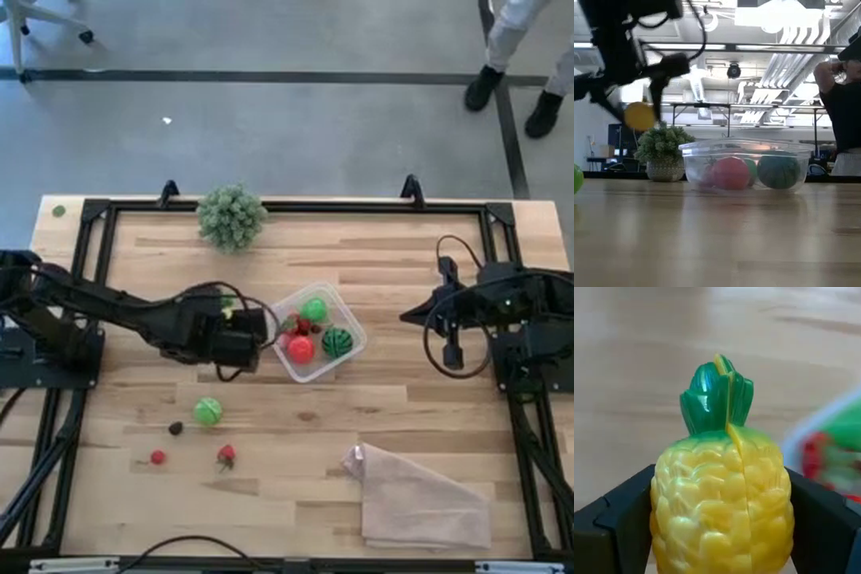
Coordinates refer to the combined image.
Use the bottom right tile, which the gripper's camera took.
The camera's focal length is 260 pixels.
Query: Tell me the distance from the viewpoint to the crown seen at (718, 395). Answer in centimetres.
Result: 9.0 centimetres
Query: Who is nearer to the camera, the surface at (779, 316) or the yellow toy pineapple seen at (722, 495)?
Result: The yellow toy pineapple seen at (722, 495)
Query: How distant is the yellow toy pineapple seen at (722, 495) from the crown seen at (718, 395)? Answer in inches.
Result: 1.4 inches
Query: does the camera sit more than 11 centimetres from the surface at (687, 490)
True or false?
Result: False
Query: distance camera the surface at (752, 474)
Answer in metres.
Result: 0.075 metres
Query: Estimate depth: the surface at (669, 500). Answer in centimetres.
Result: 7.3 centimetres
